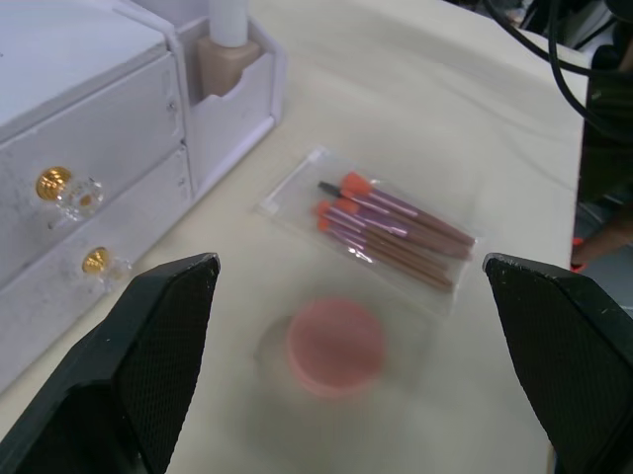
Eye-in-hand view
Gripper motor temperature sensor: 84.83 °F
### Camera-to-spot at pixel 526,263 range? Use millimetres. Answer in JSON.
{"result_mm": 89}

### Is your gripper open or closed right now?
It is open.

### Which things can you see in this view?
I can see a white organizer with drawers, a bottle with a white cap, a clear packet of small brushes, a round pink object, some dark cables and my gripper's two fingers on or around a pale table.

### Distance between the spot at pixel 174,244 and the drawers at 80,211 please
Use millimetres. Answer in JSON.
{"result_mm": 85}

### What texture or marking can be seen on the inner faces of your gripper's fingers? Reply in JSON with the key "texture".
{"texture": "ridged"}

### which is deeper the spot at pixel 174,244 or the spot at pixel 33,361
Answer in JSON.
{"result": "spot at pixel 174,244"}

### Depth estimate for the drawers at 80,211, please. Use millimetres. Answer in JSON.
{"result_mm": 169}

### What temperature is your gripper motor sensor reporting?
My gripper motor sensor is reporting 84.83 °F.

